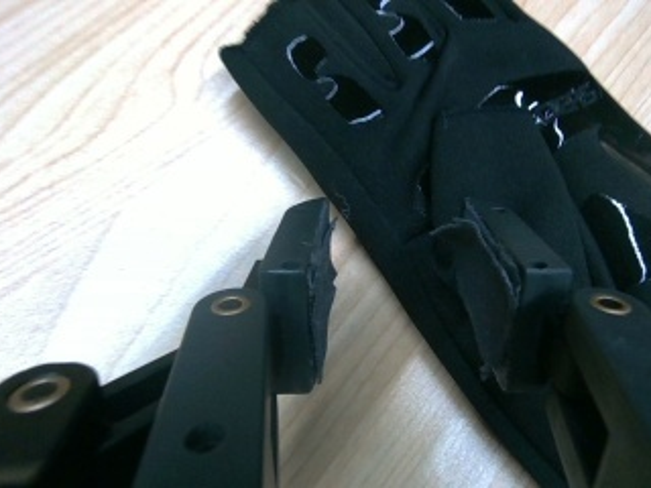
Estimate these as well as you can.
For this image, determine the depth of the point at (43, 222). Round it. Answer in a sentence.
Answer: In camera coordinates, the point at (43, 222) has a depth of 0.12 m.
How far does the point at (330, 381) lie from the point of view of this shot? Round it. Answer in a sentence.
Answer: Relative to the camera, the point at (330, 381) sits at a depth of 0.11 m.
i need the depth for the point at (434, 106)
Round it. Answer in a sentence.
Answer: The depth of the point at (434, 106) is 0.12 m.
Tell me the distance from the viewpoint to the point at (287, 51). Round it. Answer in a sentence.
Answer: The distance between the lens and the point at (287, 51) is 0.13 m.
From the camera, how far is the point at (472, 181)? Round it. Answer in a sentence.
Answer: The z-distance from the camera to the point at (472, 181) is 0.11 m.
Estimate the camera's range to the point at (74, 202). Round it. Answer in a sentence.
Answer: The depth of the point at (74, 202) is 0.12 m.
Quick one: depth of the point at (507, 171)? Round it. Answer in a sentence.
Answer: The depth of the point at (507, 171) is 0.12 m.
